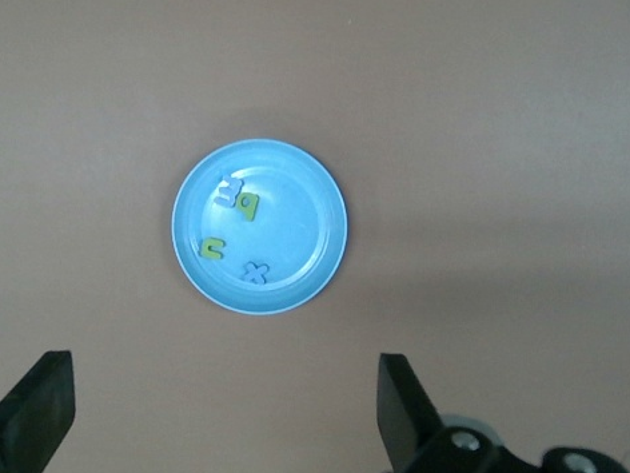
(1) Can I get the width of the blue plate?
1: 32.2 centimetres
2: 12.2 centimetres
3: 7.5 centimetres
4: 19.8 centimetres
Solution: 4
